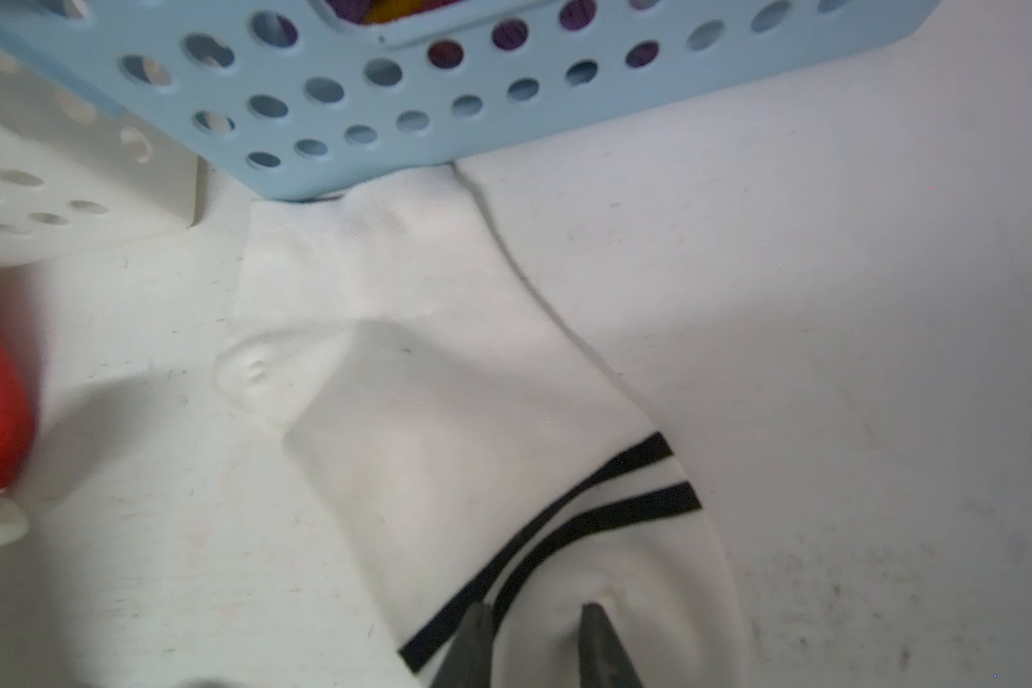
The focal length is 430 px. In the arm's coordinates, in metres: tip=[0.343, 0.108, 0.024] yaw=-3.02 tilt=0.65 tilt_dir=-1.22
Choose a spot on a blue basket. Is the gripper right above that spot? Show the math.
Blue basket: at (312, 102)
Spot straight below the gripper: (541, 606)
Error right in the image: about -0.048 m
Error up in the image: about 0.112 m
Image right, in the arm's axes = (cos(yaw), sin(yaw)) = (cos(-3.02), sin(-3.02)) = (-0.993, -0.121)
Image up, in the arm's axes = (-sin(yaw), cos(yaw)) = (0.121, -0.993)
Move = error right * image right + error up * image up = -0.048 * (-0.993, -0.121) + 0.112 * (0.121, -0.993) = (0.061, -0.105) m
Target = tip + move = (0.343, 0.108) + (0.061, -0.105) = (0.404, 0.003) m
Distance to move = sqrt(0.061^2 + (-0.105)^2) = 0.121 m
Lined up (within 0.02 m)? 0.121 >= 0.02, so no
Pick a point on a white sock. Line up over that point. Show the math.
White sock: at (385, 421)
Spot straight below the gripper: (541, 606)
Error right in the image: about -0.044 m
Error up in the image: about 0.045 m
Image right, in the arm's axes = (cos(yaw), sin(yaw)) = (cos(-3.02), sin(-3.02)) = (-0.993, -0.121)
Image up, in the arm's axes = (-sin(yaw), cos(yaw)) = (0.121, -0.993)
Move = error right * image right + error up * image up = -0.044 * (-0.993, -0.121) + 0.045 * (0.121, -0.993) = (0.049, -0.039) m
Target = tip + move = (0.343, 0.108) + (0.049, -0.039) = (0.392, 0.069) m
Distance to move = sqrt(0.049^2 + (-0.039)^2) = 0.063 m
Lined up to begin with (within 0.02 m)? 0.063 >= 0.02, so no
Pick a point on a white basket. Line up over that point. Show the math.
White basket: at (33, 179)
Spot straight below the gripper: (541, 606)
Error right in the image: about -0.131 m
Error up in the image: about 0.103 m
Image right, in the arm's axes = (cos(yaw), sin(yaw)) = (cos(-3.02), sin(-3.02)) = (-0.993, -0.121)
Image up, in the arm's axes = (-sin(yaw), cos(yaw)) = (0.121, -0.993)
Move = error right * image right + error up * image up = -0.131 * (-0.993, -0.121) + 0.103 * (0.121, -0.993) = (0.143, -0.086) m
Target = tip + move = (0.343, 0.108) + (0.143, -0.086) = (0.486, 0.022) m
Distance to move = sqrt(0.143^2 + (-0.086)^2) = 0.167 m
Lined up to begin with (within 0.02 m)? 0.167 >= 0.02, so no
